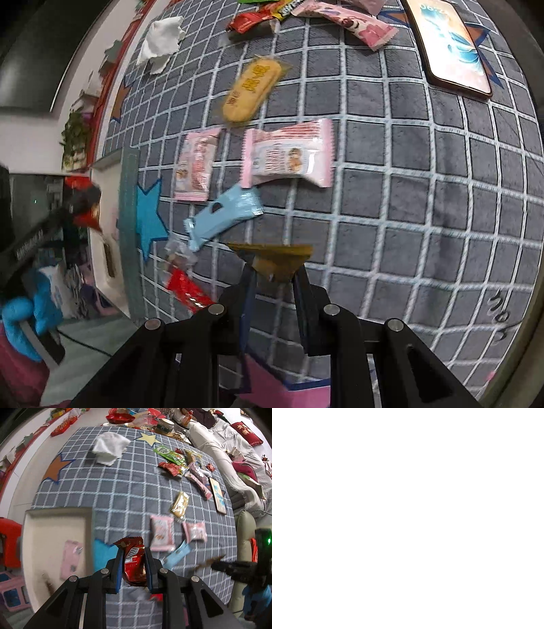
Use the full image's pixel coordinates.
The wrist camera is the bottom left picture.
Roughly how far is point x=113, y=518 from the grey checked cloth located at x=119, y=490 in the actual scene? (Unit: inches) about 2.9 inches
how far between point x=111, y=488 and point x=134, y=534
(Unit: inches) about 4.9 inches
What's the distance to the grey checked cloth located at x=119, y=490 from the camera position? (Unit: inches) about 10.0 inches
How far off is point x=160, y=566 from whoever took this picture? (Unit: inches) about 3.2 inches
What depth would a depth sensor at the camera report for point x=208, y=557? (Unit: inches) about 9.8 inches
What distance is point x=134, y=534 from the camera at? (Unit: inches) about 9.0 inches
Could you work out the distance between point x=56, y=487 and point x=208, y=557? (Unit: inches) about 19.1 inches
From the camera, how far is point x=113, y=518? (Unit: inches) about 9.1 inches
